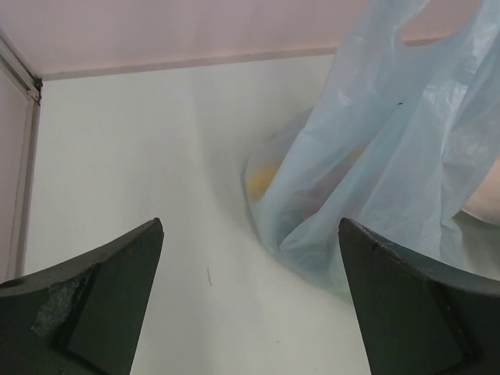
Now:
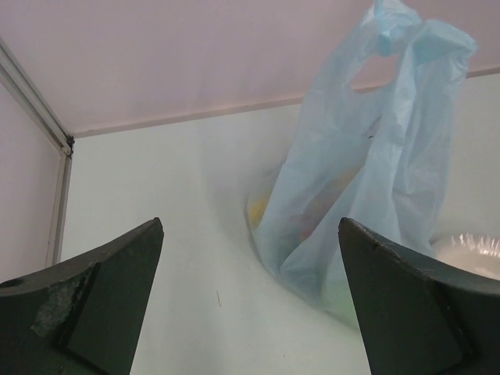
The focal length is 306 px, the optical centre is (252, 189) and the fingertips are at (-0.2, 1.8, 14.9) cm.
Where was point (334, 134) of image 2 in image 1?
[370, 98]
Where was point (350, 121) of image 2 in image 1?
[392, 83]
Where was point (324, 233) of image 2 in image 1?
[336, 208]
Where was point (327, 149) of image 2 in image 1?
[357, 116]
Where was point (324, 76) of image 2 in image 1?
[369, 21]
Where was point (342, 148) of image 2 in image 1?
[376, 115]
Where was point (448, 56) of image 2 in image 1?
out of view
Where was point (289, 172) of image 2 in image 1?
[306, 141]
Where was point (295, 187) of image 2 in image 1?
[310, 159]
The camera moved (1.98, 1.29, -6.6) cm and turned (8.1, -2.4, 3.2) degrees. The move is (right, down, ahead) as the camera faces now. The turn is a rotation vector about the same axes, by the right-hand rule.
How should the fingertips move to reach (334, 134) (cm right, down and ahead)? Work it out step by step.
Same point in image 1: (370, 98)
Lens distortion: small
Without the rotation = (370, 98) rotated by (-8.1, 2.4, -3.2) degrees = (377, 136)
Shift in x = 377 − 334 = 43 px
Pixels from centre = 377 − 252 = 125 px
Depth = (focal length × move right − pixels from centre × move ahead) / shift = (306 × 1.98 − 125 × (-6.6)) / 43 = (605.88 − (-825)) / 43 = 1430.88 / 43 = 33.3 cm
Right of the camera = (x − centre x) × depth / focal length = (334 − 252) × 33.3 / 306 = 8.9 cm
Down from the camera = (y − centre y) × depth / focal length = (134 − 189) × 33.3 / 306 = -6.0 cm
Offset = (right, down, depth) − fingertips = (8.9, -6.0, 33.3) − (-0.2, 1.8, 14.9) = (9.1, -7.8, 18.4) cm
Would closing now pinch that exact spot? no
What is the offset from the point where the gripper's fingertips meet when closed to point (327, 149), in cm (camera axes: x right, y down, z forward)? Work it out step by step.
Same point in image 1: (357, 116)
Lens distortion: small
Without the rotation = (357, 116) rotated by (-8.1, 2.4, -3.2) degrees = (366, 154)
Shift in x = 366 − 327 = 39 px
Pixels from centre = 366 − 252 = 114 px
Depth = (focal length × move right − pixels from centre × move ahead) / shift = (306 × 1.98 − 114 × (-6.6)) / 39 = (605.88 − (-752.4)) / 39 = 1358.28 / 39 = 34.8 cm
Right of the camera = (x − centre x) × depth / focal length = (327 − 252) × 34.8 / 306 = 8.5 cm
Down from the camera = (y − centre y) × depth / focal length = (149 − 189) × 34.8 / 306 = -4.5 cm
Offset = (right, down, depth) − fingertips = (8.5, -4.5, 34.8) − (-0.2, 1.8, 14.9) = (8.7, -6.3, 19.9) cm
Would closing now pinch that exact spot? no
